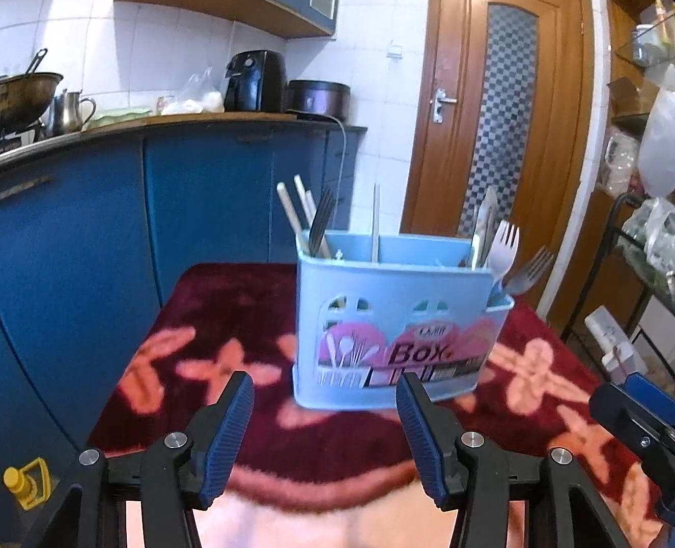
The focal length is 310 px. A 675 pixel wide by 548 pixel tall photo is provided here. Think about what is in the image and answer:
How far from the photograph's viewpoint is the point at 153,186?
0.57m

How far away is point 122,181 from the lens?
492mm

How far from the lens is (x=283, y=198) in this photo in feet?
0.62

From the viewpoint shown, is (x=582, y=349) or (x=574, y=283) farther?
(x=574, y=283)

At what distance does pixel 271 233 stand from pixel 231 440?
3.338 feet

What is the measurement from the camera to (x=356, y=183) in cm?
167.3

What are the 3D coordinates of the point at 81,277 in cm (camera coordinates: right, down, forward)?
(-48.2, -0.4, 45.1)

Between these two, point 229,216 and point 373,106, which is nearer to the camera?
point 229,216

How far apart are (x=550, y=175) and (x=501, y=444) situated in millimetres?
1483

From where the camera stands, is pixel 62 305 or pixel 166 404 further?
pixel 62 305

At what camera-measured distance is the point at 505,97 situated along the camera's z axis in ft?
3.85

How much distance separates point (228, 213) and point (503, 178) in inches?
49.70

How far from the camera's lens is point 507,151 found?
1279 millimetres

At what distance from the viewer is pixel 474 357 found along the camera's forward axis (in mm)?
268

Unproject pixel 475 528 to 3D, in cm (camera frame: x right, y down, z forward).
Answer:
(2.8, 4.9, 4.2)

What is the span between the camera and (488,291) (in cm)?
22.9

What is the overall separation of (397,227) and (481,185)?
513mm

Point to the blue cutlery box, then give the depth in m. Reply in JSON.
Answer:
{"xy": [398, 335], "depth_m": 0.229}

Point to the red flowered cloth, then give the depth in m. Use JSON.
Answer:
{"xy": [212, 315], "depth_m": 0.366}
